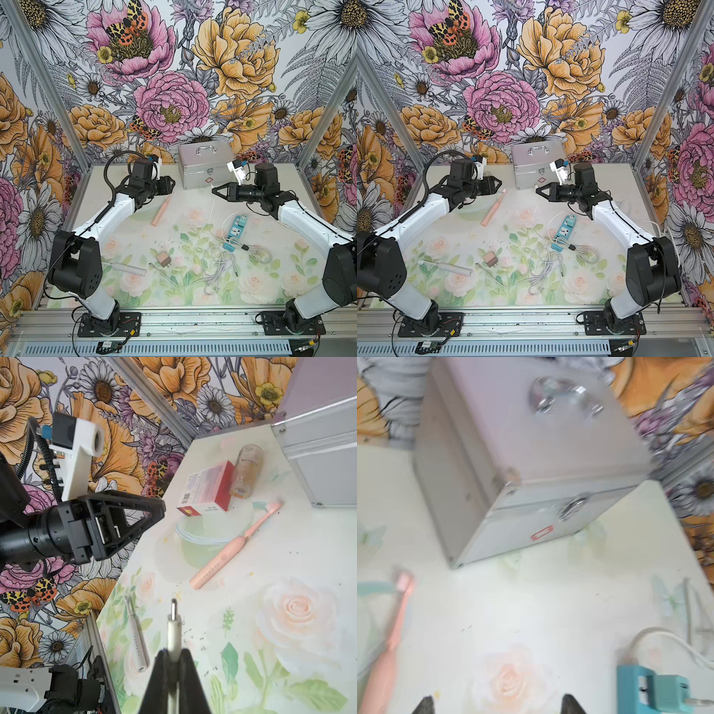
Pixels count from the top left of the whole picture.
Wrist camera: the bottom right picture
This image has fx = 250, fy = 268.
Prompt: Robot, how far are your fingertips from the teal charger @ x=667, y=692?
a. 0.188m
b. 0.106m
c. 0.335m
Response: c

